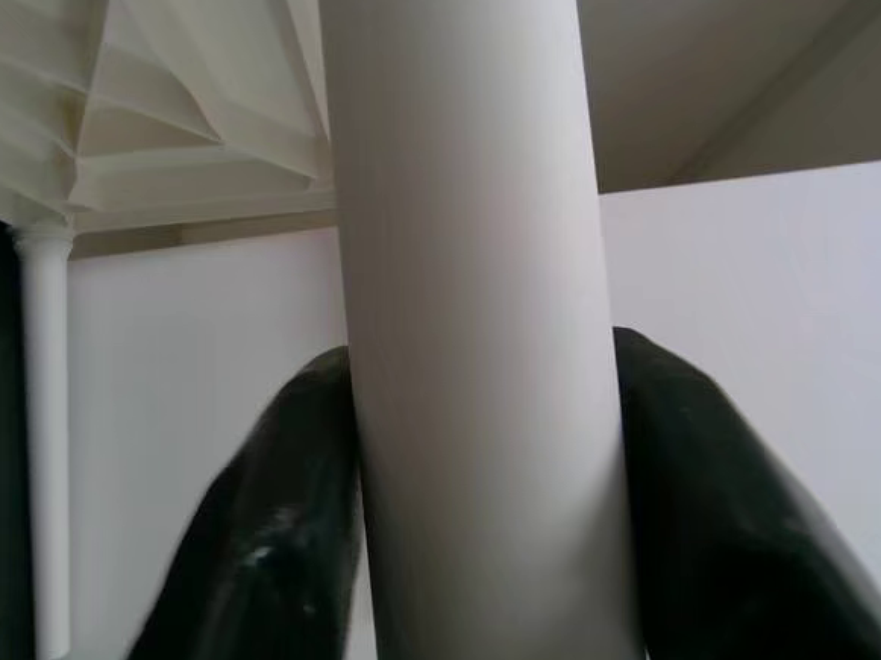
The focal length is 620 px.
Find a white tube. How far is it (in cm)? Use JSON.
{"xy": [473, 248], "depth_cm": 6.6}
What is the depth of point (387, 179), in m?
0.070
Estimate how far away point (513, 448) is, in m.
0.064
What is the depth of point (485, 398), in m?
0.065
